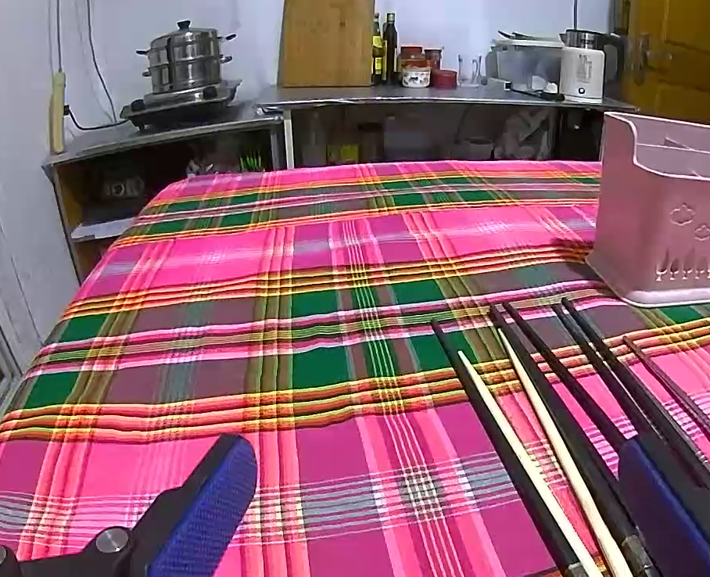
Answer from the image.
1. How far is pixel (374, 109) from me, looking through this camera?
1616 mm.
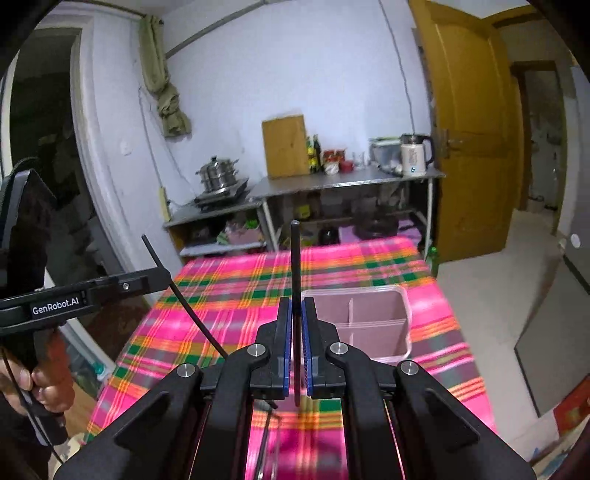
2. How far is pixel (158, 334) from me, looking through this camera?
472 mm.
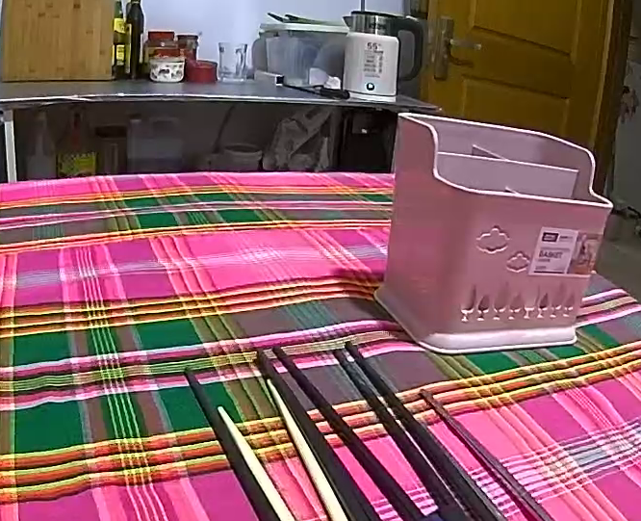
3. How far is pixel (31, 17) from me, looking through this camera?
1439 mm.
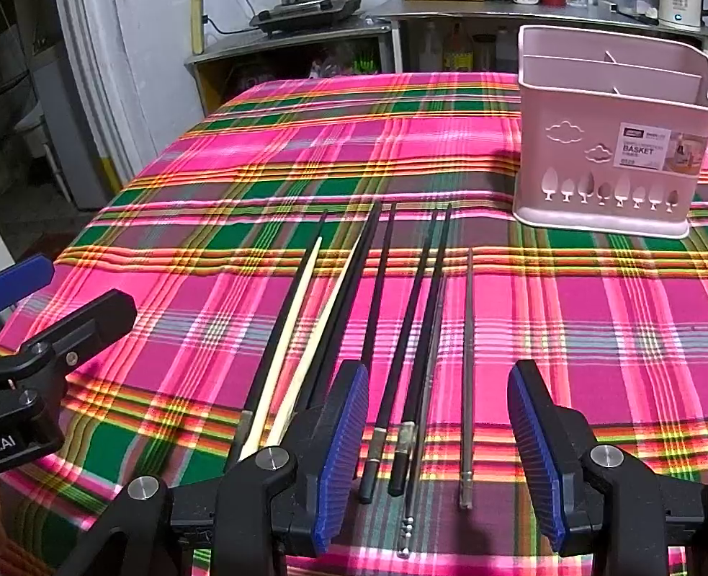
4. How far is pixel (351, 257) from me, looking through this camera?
322 mm.
